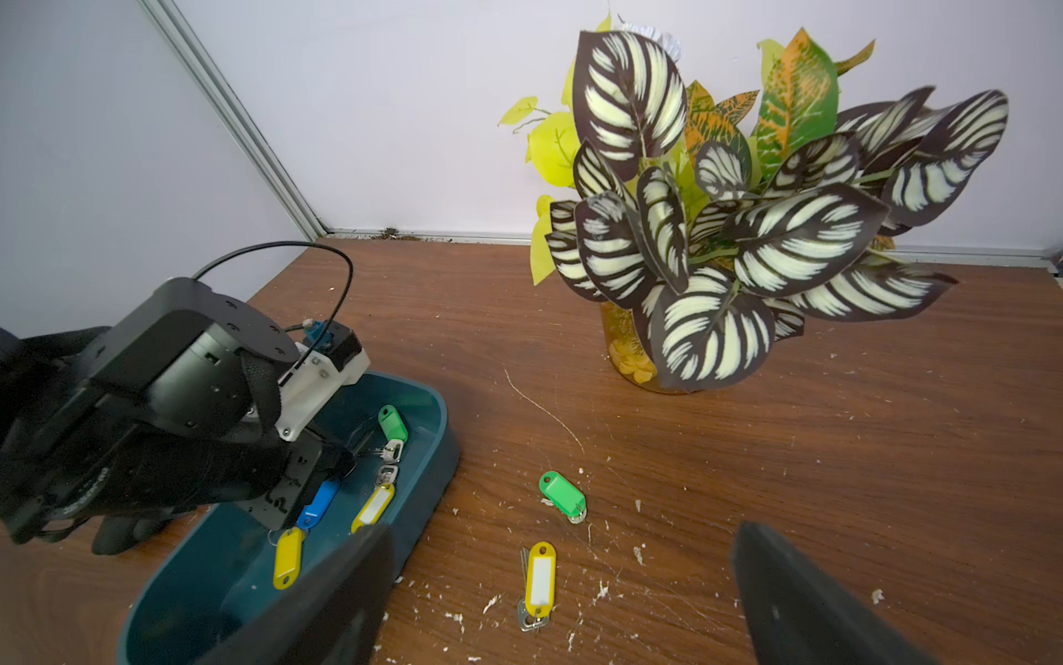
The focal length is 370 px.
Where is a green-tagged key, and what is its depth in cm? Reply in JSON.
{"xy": [558, 490], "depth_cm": 34.2}
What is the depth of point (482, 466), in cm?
38.1
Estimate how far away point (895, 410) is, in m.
0.34
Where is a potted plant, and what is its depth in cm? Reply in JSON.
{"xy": [721, 234], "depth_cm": 18.3}
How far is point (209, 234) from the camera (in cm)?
65.1
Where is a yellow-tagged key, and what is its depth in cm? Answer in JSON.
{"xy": [289, 546], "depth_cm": 35.0}
